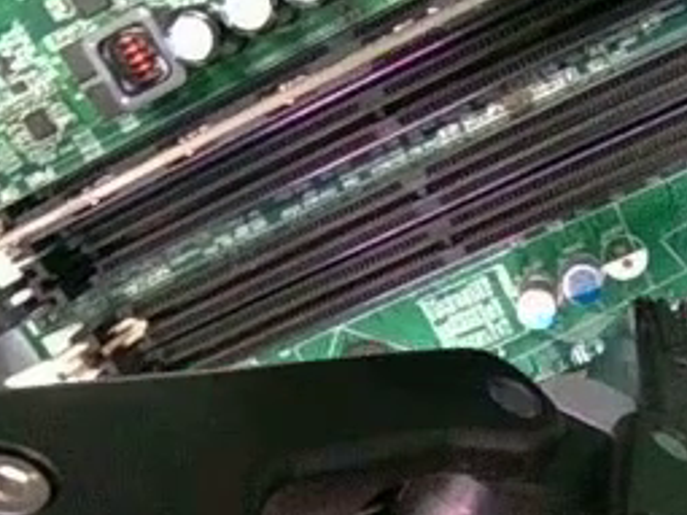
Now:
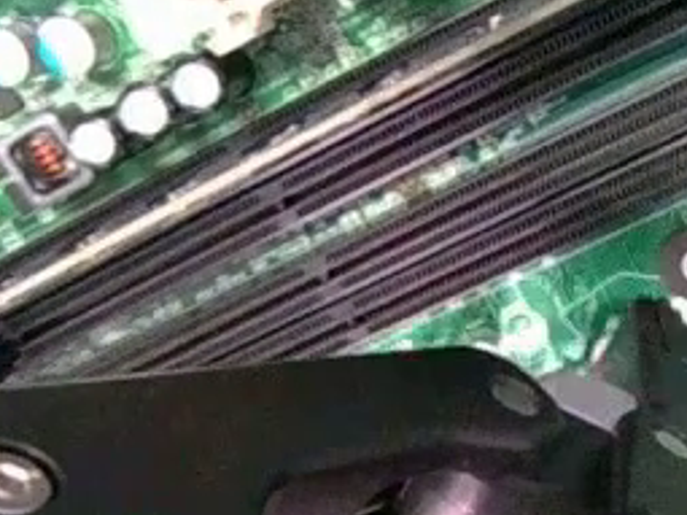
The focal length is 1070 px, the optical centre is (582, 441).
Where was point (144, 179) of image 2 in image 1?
[233, 85]
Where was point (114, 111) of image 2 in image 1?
[213, 5]
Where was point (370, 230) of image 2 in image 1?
[469, 144]
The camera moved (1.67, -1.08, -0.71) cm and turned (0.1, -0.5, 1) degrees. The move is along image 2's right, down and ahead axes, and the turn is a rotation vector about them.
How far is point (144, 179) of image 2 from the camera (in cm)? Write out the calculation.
Match in image 1: (233, 85)
Lens distortion: small
With the camera's turn undone = (233, 85) rotated by (-0.1, 0.5, -1) degrees = (237, 94)
Shift in x = 237 - 144 = 93 px
Pixels from centre = 237 - 582 = -345 px
Depth = (focal length * move right - pixels from centre * move ahead) / shift = (1070 * 1.67 - (-345) * (-0.71)) / 93 = (1786.9 - 244.95) / 93 = 1541.95 / 93 = 16.6 cm
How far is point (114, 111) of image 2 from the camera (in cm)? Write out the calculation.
Match in image 1: (213, 5)
Lens distortion: small
With the camera's turn undone = (213, 5) rotated by (-0.1, 0.5, -1) degrees = (216, 15)
Shift in x = 216 - 114 = 102 px
Pixels from centre = 216 - 582 = -366 px
Depth = (focal length * move right - pixels from centre * move ahead) / shift = (1070 * 1.67 - (-366) * (-0.71)) / 102 = (1786.9 - 259.86) / 102 = 1527.04 / 102 = 15.0 cm
